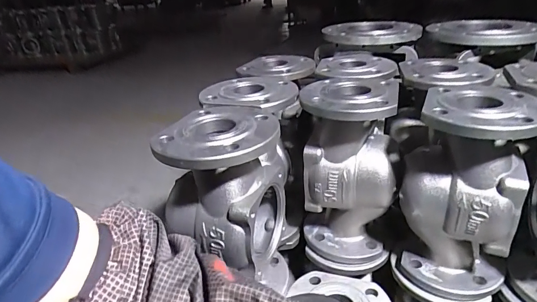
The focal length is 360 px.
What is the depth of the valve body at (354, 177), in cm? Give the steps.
Edge pixels: (348, 79), (348, 275)
Actual size: about 32.2 cm
Size in the image = 275 - 79 = 196 px
Depth = focal length * actual size / size in the image = 360 * 32.2 / 196 = 59.1 cm
